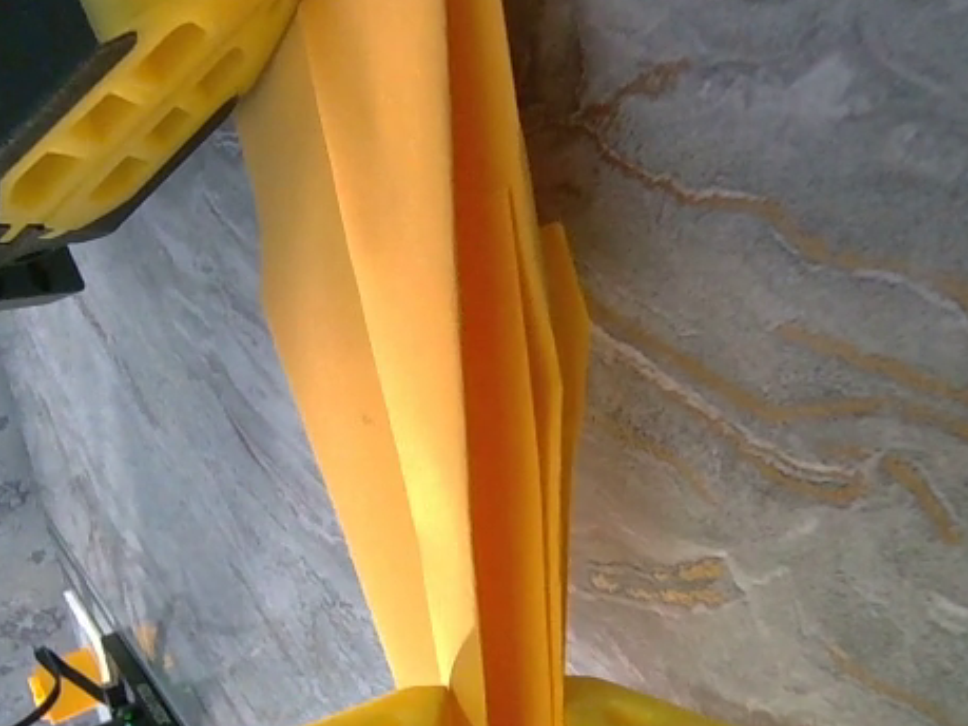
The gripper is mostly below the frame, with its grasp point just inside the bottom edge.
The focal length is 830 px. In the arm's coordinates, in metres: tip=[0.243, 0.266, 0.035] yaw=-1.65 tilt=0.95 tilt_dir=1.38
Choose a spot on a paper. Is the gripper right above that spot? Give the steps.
Paper: at (450, 323)
Where the gripper would land: (503, 720)
Offset right in the image ≈ -0.013 m
Offset up in the image ≈ 0.043 m
Image right, in the arm's axes = (cos(yaw), sin(yaw)) = (cos(-1.65), sin(-1.65)) = (-0.079, -0.997)
Image up, in the arm's axes = (-sin(yaw), cos(yaw)) = (0.997, -0.079)
Move = offset right × image right + offset up × image up = -0.013 × (-0.079, -0.997) + 0.043 × (0.997, -0.079) = (0.044, 0.010) m
New position = tip + move = (0.243, 0.266) + (0.044, 0.010) = (0.287, 0.276) m
Length of the move = √(0.044² + 0.010²) = 0.045 m
Lined up (within 0.02 m)? 0.045 ≥ 0.02, so no
